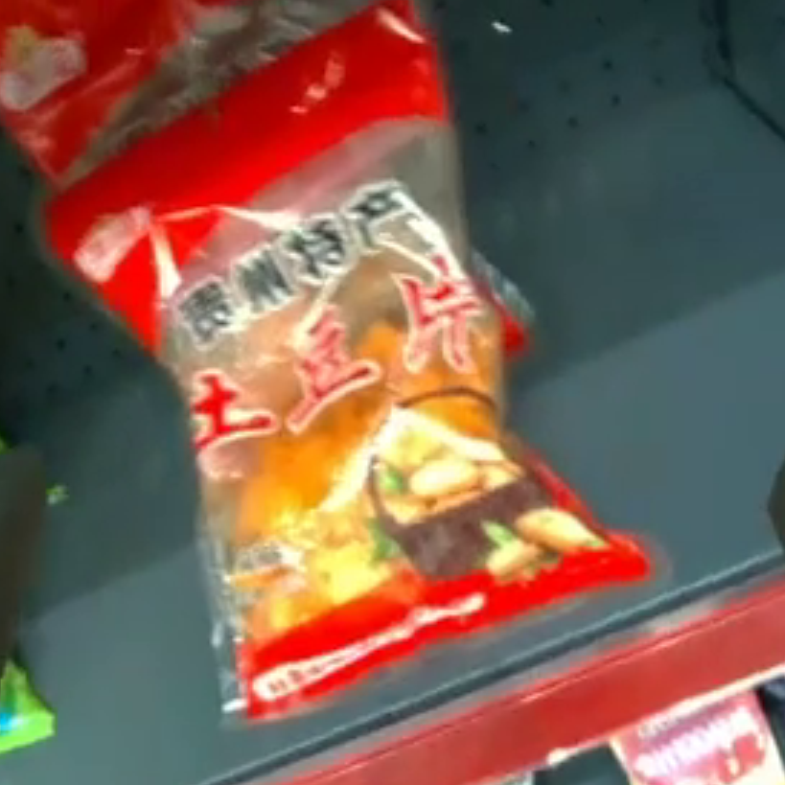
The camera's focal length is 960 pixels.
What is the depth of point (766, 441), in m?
0.393
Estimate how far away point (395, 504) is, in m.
0.375
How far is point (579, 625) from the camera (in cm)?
37.9
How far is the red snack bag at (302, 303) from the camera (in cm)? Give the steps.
Actual span ≈ 24.7 cm
Endpoints: (218, 101), (442, 637)
Span in pixels = √((442 − 218)² + (637 − 101)²) = 581 px
Depth = focal length × actual span ÷ span in pixels = 960 × 24.7 ÷ 581 = 40.8 cm
